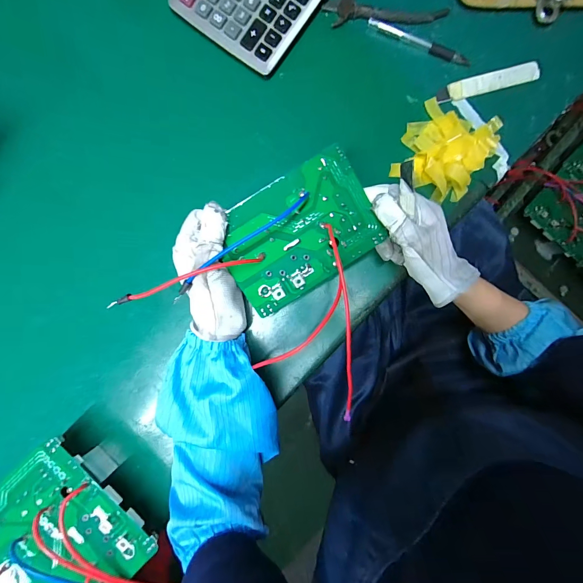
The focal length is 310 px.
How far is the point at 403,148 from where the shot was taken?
0.387 meters

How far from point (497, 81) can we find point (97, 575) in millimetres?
703

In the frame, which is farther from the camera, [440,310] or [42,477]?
[440,310]

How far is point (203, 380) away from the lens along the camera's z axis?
0.986ft

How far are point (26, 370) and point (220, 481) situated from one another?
0.318 metres

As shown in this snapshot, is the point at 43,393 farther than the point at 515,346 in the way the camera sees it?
Yes

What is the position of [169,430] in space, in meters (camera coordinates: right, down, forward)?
(-0.114, 0.130, 0.292)

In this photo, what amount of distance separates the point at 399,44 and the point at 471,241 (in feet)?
0.906

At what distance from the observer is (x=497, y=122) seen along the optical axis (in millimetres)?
390

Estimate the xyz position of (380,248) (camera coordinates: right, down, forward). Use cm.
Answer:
(10.0, -4.8, 34.8)

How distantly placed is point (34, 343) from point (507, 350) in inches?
23.24

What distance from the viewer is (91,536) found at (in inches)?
12.31

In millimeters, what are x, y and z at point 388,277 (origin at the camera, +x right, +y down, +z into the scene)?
(117, -17, 378)

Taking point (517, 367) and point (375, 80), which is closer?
point (517, 367)

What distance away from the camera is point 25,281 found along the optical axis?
0.420 meters

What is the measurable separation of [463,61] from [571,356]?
0.367 meters

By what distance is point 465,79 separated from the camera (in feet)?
1.279

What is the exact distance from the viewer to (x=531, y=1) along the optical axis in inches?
15.30

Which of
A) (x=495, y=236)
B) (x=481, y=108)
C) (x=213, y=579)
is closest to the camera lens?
(x=213, y=579)

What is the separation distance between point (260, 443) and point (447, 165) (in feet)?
1.224

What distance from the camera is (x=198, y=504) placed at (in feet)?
0.987

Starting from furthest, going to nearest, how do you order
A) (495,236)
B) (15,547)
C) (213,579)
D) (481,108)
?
(495,236) > (481,108) > (15,547) > (213,579)

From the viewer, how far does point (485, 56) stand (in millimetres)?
397
